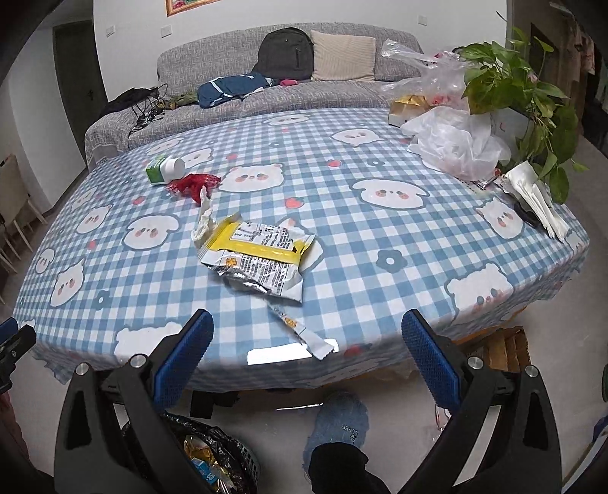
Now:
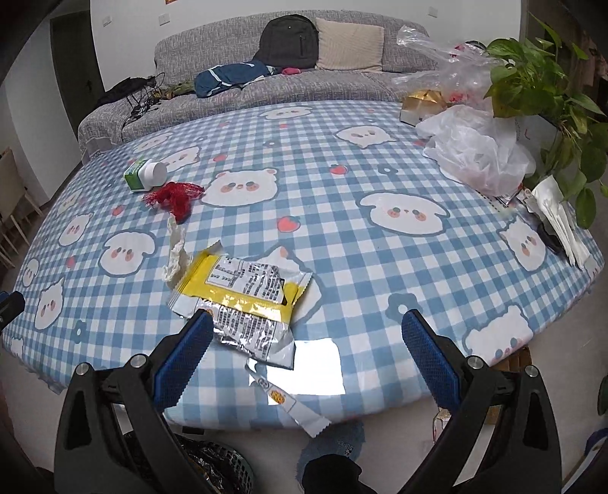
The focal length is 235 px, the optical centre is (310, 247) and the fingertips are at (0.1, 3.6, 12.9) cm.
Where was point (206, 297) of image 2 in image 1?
[231, 248]
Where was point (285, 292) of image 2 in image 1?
[294, 245]
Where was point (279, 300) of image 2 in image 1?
[290, 248]
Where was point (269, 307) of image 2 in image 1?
[282, 253]
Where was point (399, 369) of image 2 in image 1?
[391, 306]
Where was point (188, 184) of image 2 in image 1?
[207, 175]
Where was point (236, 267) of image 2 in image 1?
[254, 229]
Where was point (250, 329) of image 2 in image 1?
[267, 271]
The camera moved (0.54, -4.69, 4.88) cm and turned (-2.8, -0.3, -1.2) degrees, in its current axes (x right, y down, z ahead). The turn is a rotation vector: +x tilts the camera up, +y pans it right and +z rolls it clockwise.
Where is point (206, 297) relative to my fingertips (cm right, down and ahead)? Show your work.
Match in image 1: (231, 248)
Lens distortion: too large to triangulate
Depth ~ 15.8 cm
Right of the camera ~ -7.6 cm
Down from the camera ~ 3.7 cm
Offset = (right, down, depth) - fingertips = (-7.6, 3.7, 15.8) - (0.1, 3.6, 12.9) = (-7.7, 0.1, 2.9) cm
Between the fingers? no
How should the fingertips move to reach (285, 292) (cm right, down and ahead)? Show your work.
Match in image 1: (294, 245)
Lens distortion: small
Corrected for the turn = (294, 245) rotated by (2.8, 0.3, 1.2) degrees = (295, 233)
Disparity in y = 233 - 292 = -59 px
Pixels from centre = 233 - 247 = -14 px
Depth = (focal length * move down - pixels from centre * move ahead) / disparity = (235 * (-4.69) - (-14) * 4.88) / (-59) = (-1102.15 - (-68.32)) / (-59) = -1033.83 / (-59) = 17.5 cm
Right of the camera = (x - centre x) * depth / focal length = (285 - 310) * 17.5 / 235 = -1.9 cm
Down from the camera = (y - centre y) * depth / focal length = (292 - 247) * 17.5 / 235 = 3.4 cm
Offset = (right, down, depth) - fingertips = (-1.9, 3.4, 17.5) - (0.1, 3.6, 12.9) = (-2.0, -0.2, 4.6) cm
Between the fingers? no
